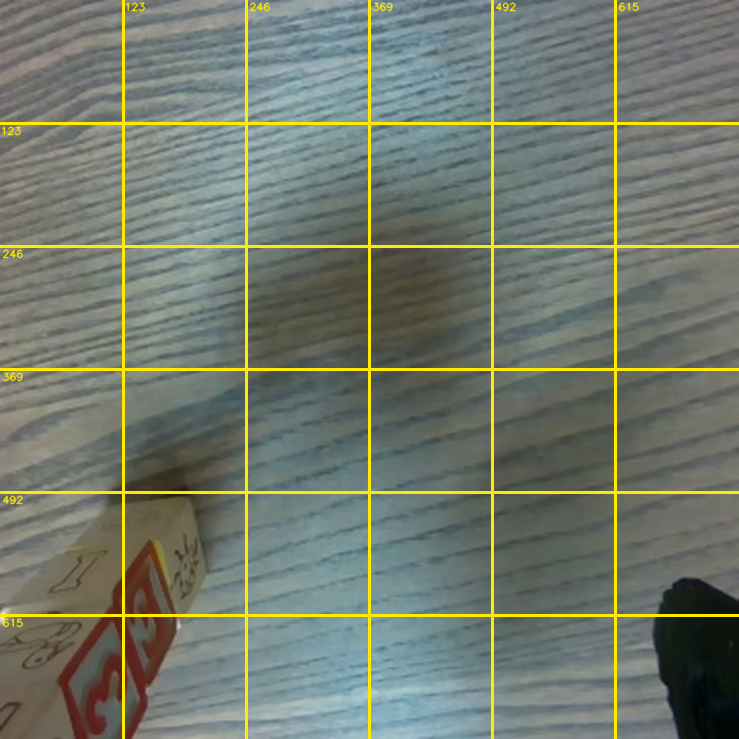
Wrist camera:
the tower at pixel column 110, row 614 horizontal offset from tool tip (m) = 0.054 left
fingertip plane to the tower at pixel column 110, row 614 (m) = 0.046
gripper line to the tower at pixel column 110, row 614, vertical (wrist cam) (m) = 0.047 down
